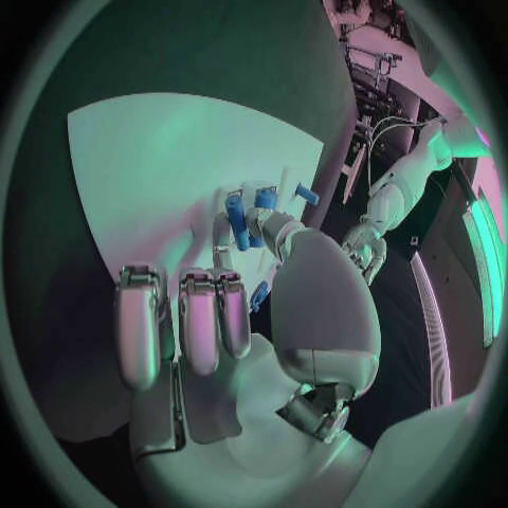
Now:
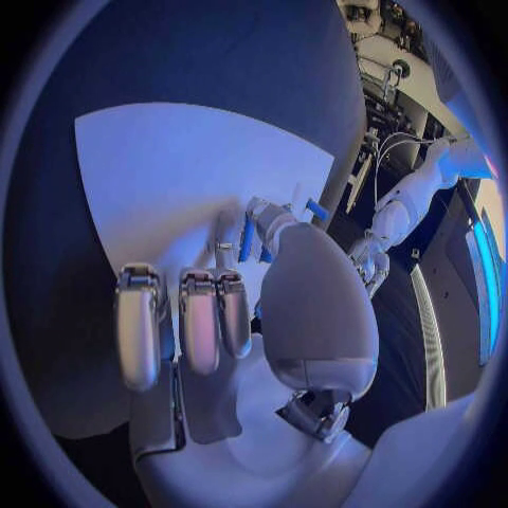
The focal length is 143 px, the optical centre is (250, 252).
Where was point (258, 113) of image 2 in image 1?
[240, 101]
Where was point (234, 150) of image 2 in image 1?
[217, 137]
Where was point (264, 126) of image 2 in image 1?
[246, 113]
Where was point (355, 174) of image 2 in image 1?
[349, 163]
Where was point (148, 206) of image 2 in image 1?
[138, 192]
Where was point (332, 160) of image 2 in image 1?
[322, 146]
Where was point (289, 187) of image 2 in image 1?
[277, 173]
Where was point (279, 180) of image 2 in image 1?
[266, 166]
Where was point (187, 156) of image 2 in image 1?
[173, 144]
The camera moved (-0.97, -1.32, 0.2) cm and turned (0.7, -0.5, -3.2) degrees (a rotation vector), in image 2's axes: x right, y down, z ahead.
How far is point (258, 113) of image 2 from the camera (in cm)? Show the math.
Match in image 1: (240, 101)
Lens distortion: small
With the camera's turn undone = (240, 101) rotated by (-0.7, 0.5, 3.2) degrees = (250, 104)
Shift in y = 104 - 113 = -9 px, too small to triangulate
Depth ≈ 10.3 cm
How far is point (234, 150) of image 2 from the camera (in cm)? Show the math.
Match in image 1: (217, 137)
Lens distortion: too large to triangulate
Depth ≈ 10.7 cm
